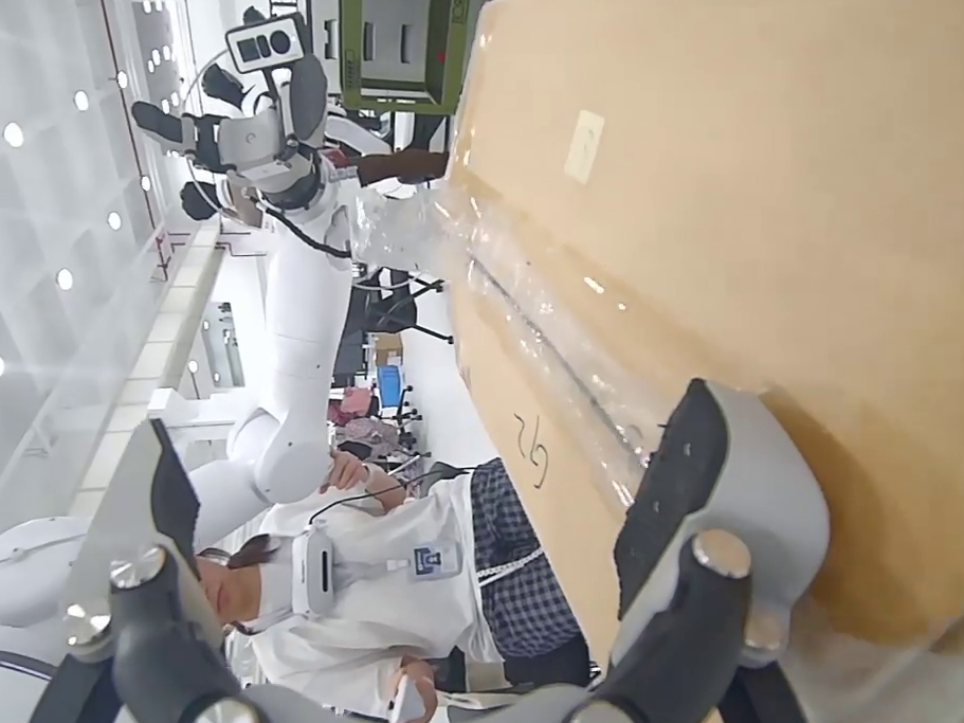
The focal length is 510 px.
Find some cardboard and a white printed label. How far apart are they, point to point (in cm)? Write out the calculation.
Cardboard: pixel (822, 162), depth ≈ 8.1 cm
White printed label: pixel (587, 134), depth ≈ 15.7 cm
Difference in the image plane ≈ 4.6 cm
Depth difference = 15.7 - 8.1 = 7.6 cm
Total distance = sqrt(difference in the image plane^2 + depth difference^2) = sqrt(4.6^2 + 7.6^2) = 8.9 cm
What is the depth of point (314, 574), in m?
0.952
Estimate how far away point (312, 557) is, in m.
0.955
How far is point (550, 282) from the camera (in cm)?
19.0
